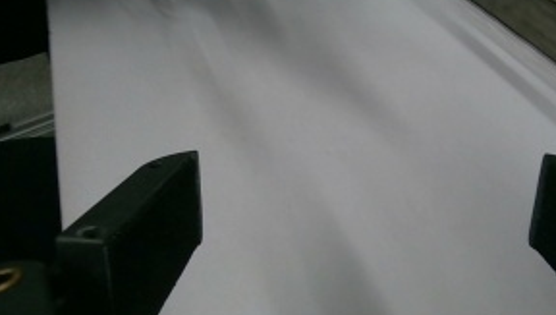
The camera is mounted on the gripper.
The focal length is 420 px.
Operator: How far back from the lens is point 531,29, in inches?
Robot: It's roughly 8.5 inches from the lens.
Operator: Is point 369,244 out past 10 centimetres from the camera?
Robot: Yes
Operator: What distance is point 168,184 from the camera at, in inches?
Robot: 3.2 inches or so.
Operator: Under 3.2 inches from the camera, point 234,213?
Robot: No
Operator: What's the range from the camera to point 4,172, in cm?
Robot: It's about 32.4 centimetres away.
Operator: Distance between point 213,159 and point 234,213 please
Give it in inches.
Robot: roughly 1.4 inches
